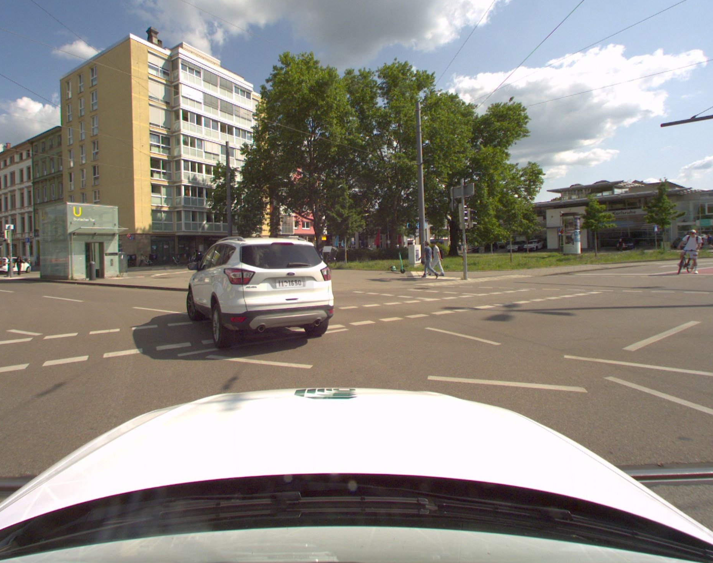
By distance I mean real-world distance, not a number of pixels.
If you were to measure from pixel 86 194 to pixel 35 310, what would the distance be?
37820 millimetres

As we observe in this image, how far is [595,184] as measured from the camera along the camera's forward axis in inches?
2481

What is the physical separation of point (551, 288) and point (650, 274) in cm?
722

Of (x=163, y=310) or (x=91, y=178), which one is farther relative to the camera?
(x=91, y=178)

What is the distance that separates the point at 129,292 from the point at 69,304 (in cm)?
297

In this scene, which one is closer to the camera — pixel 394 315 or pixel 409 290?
pixel 394 315

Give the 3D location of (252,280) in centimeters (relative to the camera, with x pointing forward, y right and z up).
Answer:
(492, -142, 2)

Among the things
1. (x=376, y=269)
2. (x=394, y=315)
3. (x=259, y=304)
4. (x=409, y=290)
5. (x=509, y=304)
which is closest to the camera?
(x=259, y=304)

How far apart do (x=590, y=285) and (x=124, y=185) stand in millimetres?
38803

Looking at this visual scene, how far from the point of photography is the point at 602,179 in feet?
208

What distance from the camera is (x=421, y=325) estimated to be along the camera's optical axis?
22.9 feet

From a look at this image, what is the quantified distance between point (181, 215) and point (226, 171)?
10512 mm

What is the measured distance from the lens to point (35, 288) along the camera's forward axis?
15.5 metres

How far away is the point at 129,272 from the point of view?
25.4 meters

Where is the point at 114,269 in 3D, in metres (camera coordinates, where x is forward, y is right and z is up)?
(21.09, -14.56, 0.68)

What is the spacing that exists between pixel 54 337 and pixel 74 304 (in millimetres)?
4972

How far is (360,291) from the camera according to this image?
12886 mm

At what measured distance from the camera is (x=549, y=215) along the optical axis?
60.8m

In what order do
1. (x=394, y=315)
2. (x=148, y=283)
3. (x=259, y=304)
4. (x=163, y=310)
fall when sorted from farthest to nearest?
1. (x=148, y=283)
2. (x=163, y=310)
3. (x=394, y=315)
4. (x=259, y=304)

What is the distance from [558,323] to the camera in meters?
7.10

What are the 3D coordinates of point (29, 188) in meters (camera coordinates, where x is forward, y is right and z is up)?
(45.49, -44.46, 12.32)

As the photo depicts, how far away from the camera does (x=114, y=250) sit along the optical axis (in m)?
20.9

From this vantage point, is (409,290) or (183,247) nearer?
(409,290)
